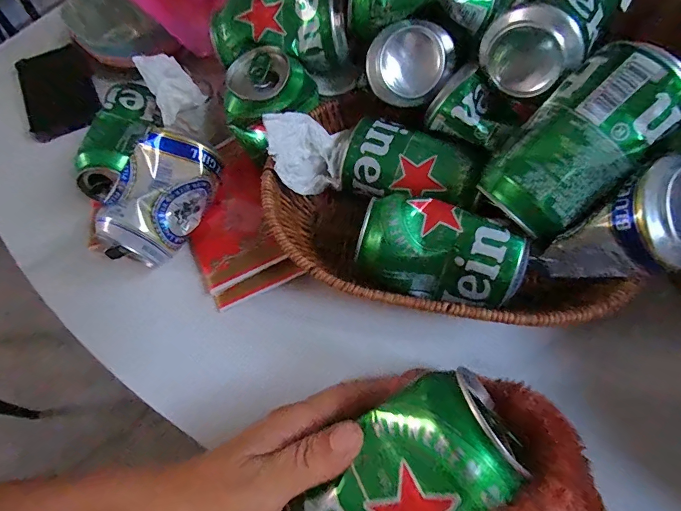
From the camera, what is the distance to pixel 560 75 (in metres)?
0.259

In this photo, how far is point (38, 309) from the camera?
112.3 cm

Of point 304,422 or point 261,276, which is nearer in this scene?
point 304,422

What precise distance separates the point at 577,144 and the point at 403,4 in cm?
15.7

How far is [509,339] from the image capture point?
0.300 meters

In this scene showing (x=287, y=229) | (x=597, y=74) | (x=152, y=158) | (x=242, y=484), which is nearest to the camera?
(x=242, y=484)

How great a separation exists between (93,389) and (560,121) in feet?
4.379

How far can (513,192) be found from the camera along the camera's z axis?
10.15 inches

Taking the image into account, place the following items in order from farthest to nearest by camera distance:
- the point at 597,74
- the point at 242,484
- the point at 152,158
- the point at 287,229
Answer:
1. the point at 152,158
2. the point at 287,229
3. the point at 597,74
4. the point at 242,484

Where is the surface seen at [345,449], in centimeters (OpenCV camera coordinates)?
(0.2, 8.8, 18.3)

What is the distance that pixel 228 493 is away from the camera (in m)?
0.180

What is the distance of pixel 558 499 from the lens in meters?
0.162

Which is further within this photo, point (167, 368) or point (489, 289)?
point (167, 368)

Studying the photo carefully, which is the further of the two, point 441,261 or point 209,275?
point 209,275

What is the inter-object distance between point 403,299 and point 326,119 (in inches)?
7.16

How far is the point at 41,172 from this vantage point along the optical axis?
465 mm

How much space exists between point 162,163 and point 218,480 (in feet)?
0.831

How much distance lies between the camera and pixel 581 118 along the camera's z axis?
23.0 cm

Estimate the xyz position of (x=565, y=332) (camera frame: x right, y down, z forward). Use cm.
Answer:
(16.7, 5.7, 30.3)

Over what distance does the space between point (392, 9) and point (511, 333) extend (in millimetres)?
250

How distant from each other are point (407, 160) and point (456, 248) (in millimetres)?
80

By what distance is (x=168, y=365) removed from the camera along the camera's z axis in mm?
315

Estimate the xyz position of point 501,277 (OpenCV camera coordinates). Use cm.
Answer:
(10.4, 1.4, 26.2)
